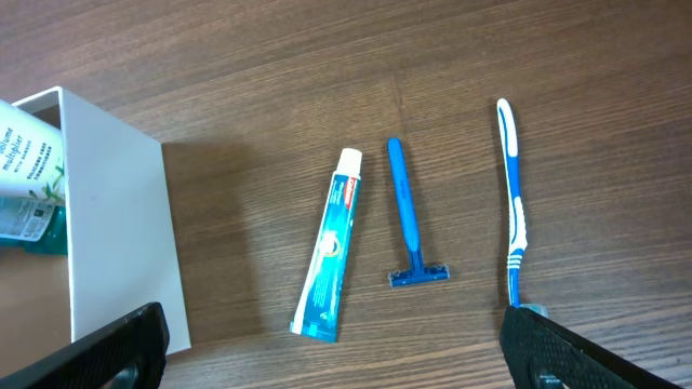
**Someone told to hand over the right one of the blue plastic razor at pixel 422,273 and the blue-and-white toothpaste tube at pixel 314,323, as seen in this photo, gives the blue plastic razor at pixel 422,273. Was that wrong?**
no

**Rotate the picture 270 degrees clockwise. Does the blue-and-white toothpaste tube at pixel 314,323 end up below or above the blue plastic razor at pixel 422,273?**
below

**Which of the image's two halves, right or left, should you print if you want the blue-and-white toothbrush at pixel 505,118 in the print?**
right

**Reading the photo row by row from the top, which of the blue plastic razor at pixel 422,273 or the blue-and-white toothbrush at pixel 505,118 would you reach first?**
the blue-and-white toothbrush

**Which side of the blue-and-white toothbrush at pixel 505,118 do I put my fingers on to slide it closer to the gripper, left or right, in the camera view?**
right

